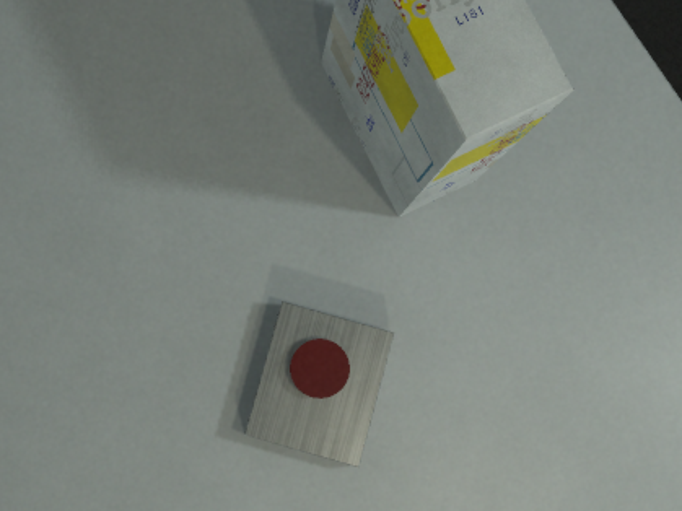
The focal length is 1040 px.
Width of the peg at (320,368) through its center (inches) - 1.2 inches
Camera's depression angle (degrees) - 80°
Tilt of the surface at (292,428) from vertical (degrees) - 90°
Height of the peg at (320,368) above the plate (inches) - 0.3 inches
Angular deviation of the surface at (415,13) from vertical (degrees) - 90°
